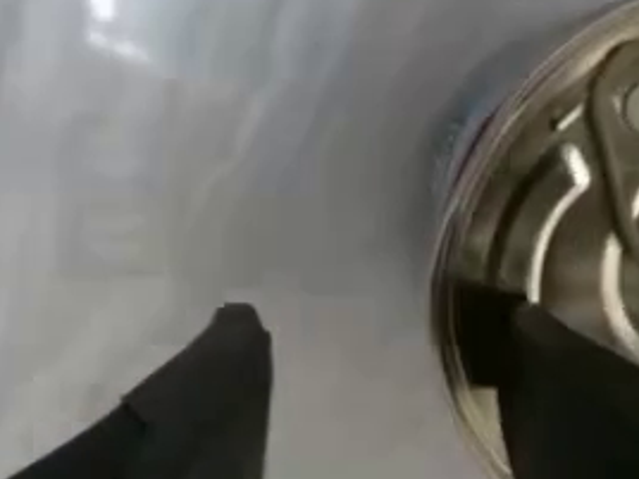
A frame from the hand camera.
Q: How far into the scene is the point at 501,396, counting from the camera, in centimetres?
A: Somewhere near 10.1 centimetres.
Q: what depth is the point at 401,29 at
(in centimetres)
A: About 14.2 centimetres.
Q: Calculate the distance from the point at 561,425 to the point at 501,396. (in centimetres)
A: About 1.8 centimetres.
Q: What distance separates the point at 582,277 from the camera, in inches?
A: Close to 4.4 inches.
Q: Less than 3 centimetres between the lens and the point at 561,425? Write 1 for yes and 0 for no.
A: 0
